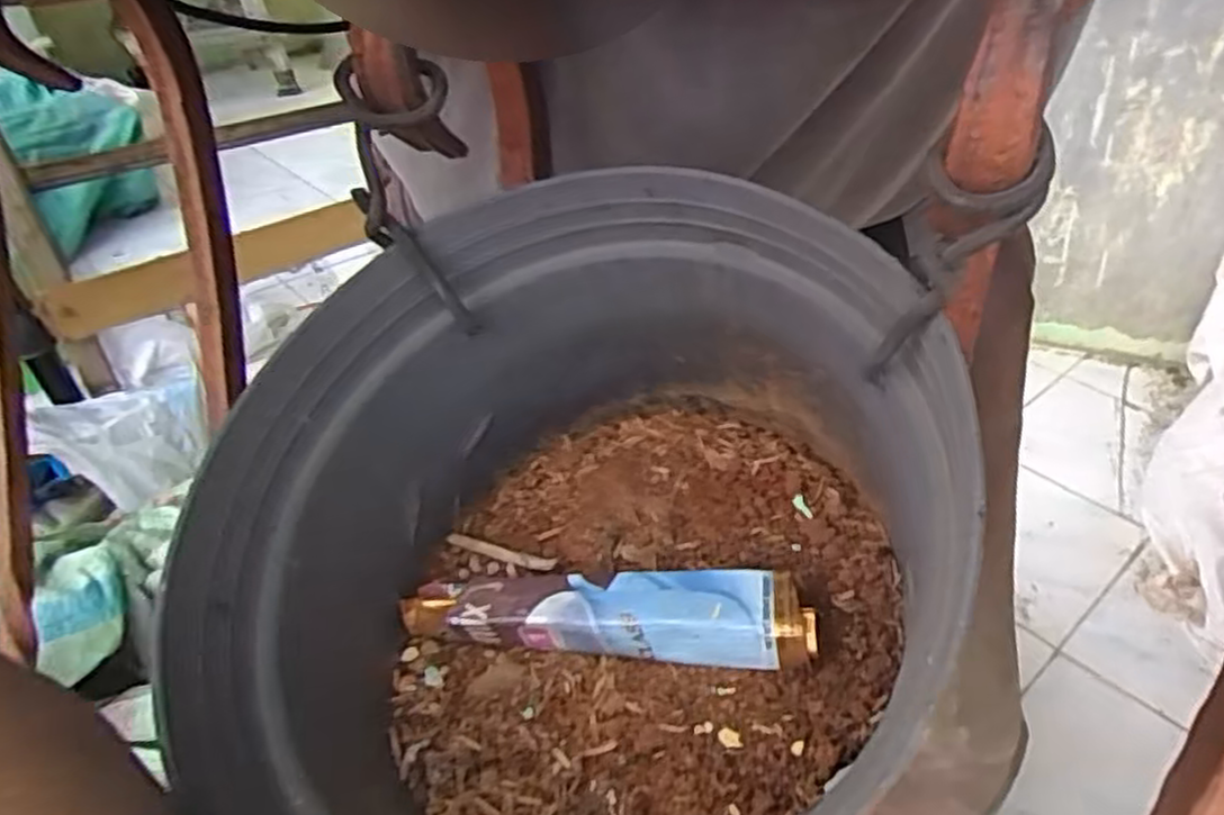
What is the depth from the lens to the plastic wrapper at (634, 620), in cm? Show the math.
Edge pixels: (403, 620), (816, 620)
True size across the line of sight ≈ 9.5 cm
Size in the image = 816 - 403 = 413 px
Focal length ≈ 840 px
Distance from the camera = focal length × true size / size in the image = 840 × 9.5 / 413 = 19.3 cm
